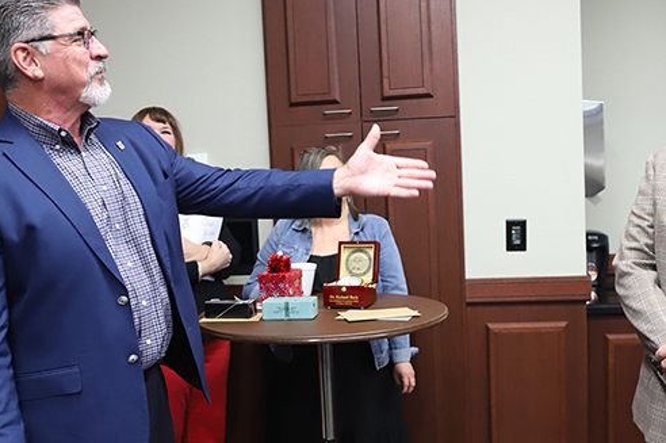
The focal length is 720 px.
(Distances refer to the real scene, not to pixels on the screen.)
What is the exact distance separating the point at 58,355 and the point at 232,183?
0.52m

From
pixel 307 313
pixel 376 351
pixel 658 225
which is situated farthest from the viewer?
pixel 376 351

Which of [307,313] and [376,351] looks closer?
[307,313]

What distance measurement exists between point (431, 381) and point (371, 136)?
1481mm

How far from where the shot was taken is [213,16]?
296 cm

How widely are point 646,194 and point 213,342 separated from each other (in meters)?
1.61

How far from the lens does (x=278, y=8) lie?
286cm

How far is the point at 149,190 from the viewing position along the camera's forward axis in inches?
60.7

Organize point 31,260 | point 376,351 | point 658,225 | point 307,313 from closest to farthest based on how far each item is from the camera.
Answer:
point 31,260 < point 658,225 < point 307,313 < point 376,351

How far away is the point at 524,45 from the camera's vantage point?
2.66 meters

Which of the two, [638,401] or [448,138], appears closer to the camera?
[638,401]

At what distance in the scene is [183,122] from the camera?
3015 millimetres

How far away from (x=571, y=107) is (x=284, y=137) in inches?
43.6

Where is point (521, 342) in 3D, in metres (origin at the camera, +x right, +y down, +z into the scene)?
(0.73, 0.46, 2.69)

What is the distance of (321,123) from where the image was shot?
283 centimetres

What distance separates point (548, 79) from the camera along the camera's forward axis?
8.67 ft

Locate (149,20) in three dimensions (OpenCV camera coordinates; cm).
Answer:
(-73, -80, 304)

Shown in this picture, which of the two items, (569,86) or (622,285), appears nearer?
(622,285)

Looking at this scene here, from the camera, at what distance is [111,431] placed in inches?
54.6

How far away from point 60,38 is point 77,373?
0.64 m

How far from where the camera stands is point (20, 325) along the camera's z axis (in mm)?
1368

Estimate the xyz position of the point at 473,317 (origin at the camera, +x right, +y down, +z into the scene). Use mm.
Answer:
(544, 373, 2727)

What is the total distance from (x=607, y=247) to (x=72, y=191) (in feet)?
7.72
